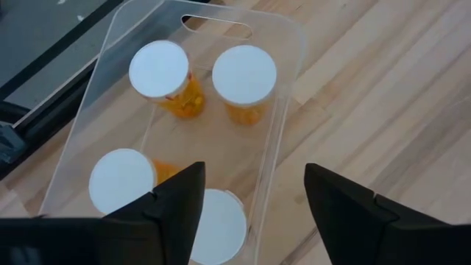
**Question:** Direction check: does moving the white cap seen at (244, 69) to the pale amber medicine bottle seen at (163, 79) mean going left or right in the image?
**Answer:** Left

**Question:** Is the width of the white cap seen at (244, 69) too great for fingers that open to 3 cm?
**Answer:** Yes

**Question:** Suppose the fingers open to 9 cm. Is the pale amber medicine bottle too wide to slip between them?
**Answer:** No

